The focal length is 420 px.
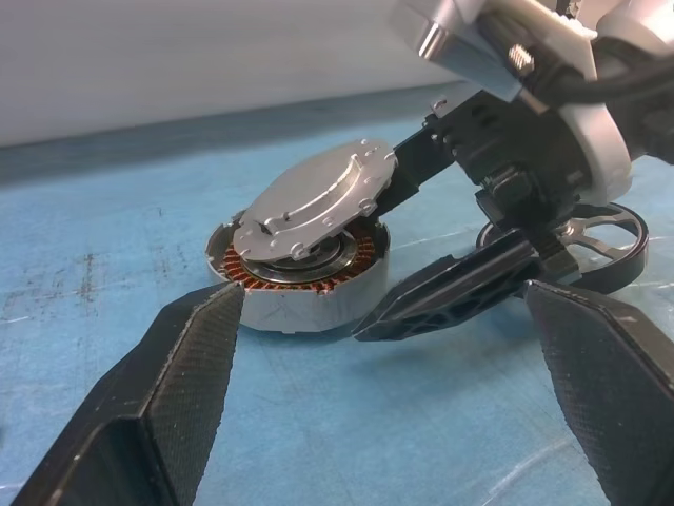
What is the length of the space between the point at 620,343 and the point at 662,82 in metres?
0.08

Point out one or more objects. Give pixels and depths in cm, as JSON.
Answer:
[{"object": "motor housing", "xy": [316, 299], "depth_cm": 17.9}, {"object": "spoked rotor", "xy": [607, 237], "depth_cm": 21.7}, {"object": "lid", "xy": [312, 201], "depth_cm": 17.8}]

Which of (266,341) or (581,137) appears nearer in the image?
(581,137)

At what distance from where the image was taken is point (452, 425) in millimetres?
156

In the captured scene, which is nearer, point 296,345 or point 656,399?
point 656,399

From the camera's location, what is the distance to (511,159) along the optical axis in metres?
0.15

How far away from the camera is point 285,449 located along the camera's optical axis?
0.492 feet

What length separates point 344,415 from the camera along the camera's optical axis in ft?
0.53

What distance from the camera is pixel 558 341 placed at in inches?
3.50

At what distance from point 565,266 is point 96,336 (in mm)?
210

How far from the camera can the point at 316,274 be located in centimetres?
19.0

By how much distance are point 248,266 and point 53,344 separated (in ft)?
0.34

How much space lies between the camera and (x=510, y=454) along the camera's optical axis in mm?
145

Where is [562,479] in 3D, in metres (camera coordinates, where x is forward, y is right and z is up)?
(0.137, 0.076, -0.075)

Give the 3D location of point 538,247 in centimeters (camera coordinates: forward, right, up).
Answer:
(14.5, 7.1, 0.3)

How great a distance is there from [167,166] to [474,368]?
1.111 feet

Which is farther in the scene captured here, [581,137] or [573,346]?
[581,137]

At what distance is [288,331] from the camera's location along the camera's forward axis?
0.19 meters
